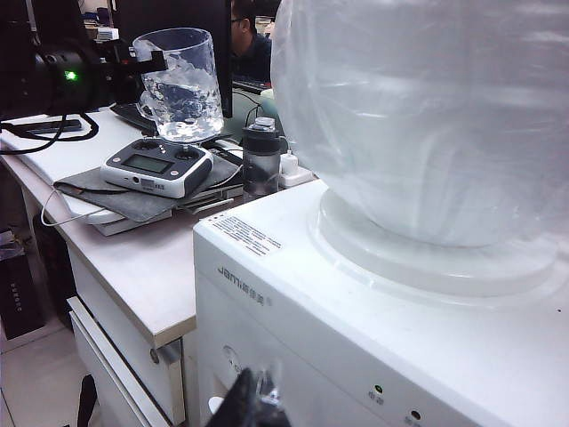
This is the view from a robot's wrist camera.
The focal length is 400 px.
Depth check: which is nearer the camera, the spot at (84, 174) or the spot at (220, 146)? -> spot at (84, 174)
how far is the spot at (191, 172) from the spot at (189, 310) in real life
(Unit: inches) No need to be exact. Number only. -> 11
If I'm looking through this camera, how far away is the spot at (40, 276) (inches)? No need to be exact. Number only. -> 65
